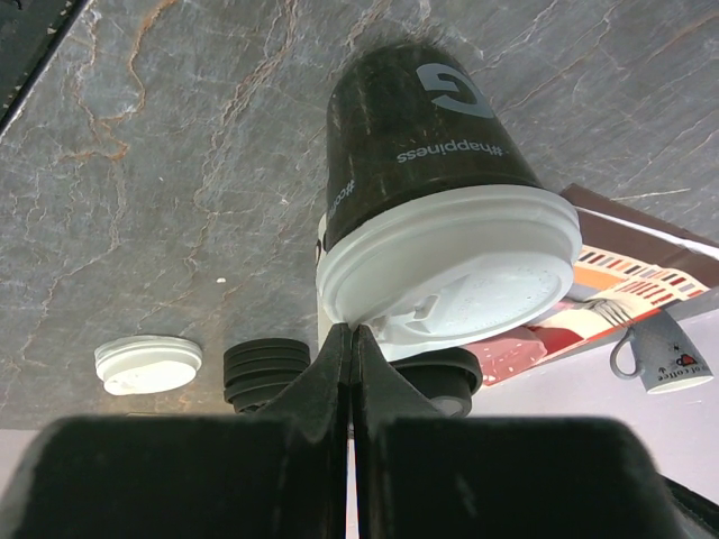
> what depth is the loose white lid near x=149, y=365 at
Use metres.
0.378 metres
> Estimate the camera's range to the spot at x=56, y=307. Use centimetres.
31.9 centimetres
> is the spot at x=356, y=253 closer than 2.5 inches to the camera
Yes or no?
No
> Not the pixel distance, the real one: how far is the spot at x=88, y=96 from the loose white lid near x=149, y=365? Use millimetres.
260 millimetres
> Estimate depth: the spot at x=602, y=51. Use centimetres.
19.9 centimetres
